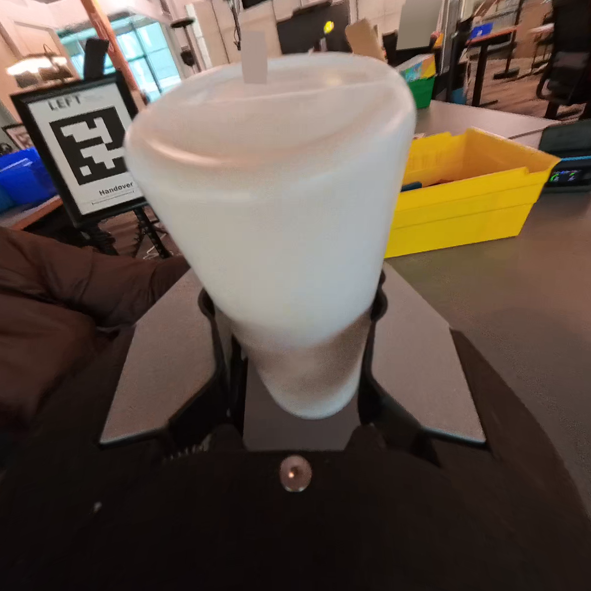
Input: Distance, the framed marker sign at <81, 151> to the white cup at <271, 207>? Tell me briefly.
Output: About 83.9cm apart.
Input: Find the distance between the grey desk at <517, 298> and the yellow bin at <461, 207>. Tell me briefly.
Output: ~12.8cm
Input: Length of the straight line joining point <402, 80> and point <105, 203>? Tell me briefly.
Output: approx 80.2cm
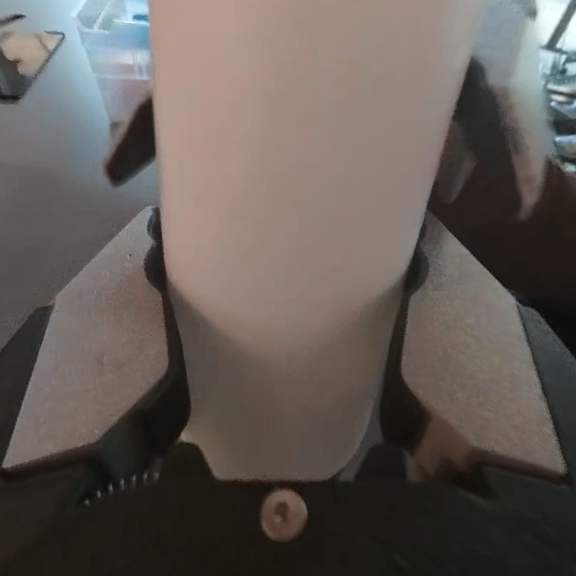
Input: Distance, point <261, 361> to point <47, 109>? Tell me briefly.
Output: About 43.5cm apart.
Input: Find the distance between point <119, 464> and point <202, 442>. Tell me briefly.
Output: ~5.9cm
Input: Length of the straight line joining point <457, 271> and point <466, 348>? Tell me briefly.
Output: approx 2.6cm
